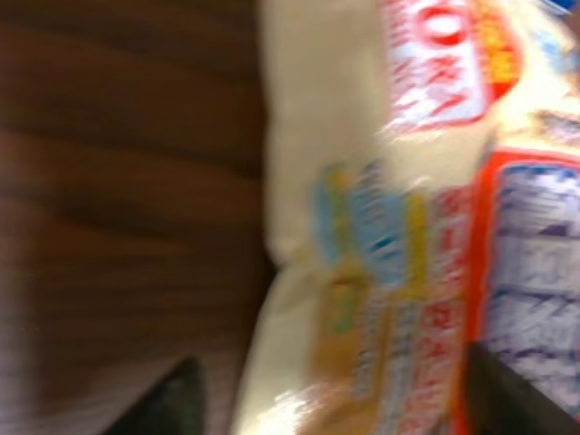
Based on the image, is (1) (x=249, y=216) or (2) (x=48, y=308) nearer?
(2) (x=48, y=308)

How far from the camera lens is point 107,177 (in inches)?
4.66

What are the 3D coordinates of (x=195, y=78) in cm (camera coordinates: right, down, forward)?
(-2.5, -3.7, 12.8)

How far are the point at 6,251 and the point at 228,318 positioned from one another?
0.054 m

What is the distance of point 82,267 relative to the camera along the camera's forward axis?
115 millimetres

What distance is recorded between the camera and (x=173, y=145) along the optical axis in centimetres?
12.5

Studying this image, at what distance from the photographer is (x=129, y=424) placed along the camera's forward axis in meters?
0.067

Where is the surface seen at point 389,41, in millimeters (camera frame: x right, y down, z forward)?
(22, -38, 101)

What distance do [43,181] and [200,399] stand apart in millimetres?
62

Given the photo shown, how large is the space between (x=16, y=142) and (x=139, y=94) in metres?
0.030

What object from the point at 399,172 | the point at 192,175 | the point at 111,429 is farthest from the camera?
the point at 192,175

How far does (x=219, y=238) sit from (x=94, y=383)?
0.046 meters

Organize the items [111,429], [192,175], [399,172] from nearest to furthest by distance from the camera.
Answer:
[111,429] < [399,172] < [192,175]

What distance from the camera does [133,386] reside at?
11.8cm

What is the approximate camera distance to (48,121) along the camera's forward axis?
11.4cm

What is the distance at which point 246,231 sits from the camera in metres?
0.132

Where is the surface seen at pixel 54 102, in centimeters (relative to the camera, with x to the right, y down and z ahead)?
(-5.5, -2.7, 11.4)

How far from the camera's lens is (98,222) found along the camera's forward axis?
0.384ft

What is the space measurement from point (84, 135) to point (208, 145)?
30 mm

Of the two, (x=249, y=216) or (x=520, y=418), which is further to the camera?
(x=249, y=216)

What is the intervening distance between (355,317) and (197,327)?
0.138ft

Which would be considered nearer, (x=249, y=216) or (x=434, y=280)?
(x=434, y=280)

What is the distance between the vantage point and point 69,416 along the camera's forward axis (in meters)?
0.112
